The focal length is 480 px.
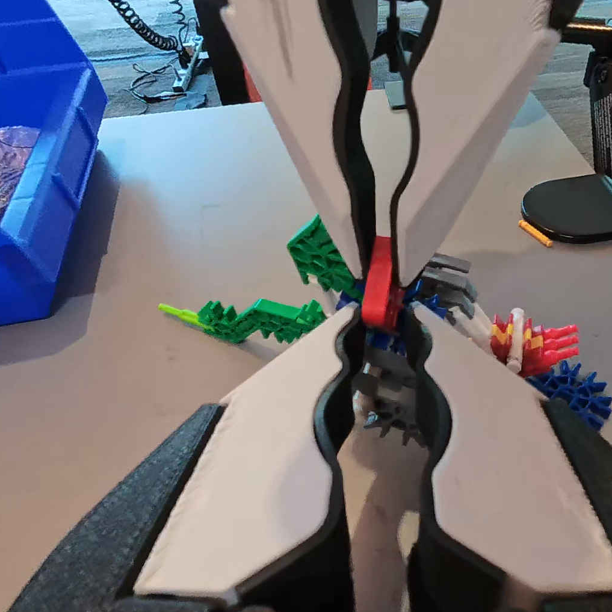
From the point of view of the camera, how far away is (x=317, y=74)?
102mm

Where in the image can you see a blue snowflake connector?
[573, 392]

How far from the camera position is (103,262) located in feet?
1.033

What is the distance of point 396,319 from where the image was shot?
134mm

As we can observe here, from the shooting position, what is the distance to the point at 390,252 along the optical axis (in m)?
0.126

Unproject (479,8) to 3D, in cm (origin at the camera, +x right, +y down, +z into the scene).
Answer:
(3.1, -5.0, 8.4)

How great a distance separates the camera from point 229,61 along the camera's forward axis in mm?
1461

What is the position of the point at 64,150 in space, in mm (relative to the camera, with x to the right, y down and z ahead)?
(-128, -83, 314)

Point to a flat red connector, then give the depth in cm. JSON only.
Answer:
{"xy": [380, 285], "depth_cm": 12.5}

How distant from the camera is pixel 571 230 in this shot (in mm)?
264

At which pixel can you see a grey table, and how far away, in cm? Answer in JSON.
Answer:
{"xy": [201, 170], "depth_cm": 37.6}

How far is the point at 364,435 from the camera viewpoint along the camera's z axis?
0.665 feet

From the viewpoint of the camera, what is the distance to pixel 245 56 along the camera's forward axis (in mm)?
108

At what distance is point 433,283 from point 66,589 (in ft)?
0.425

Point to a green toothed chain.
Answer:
(264, 320)
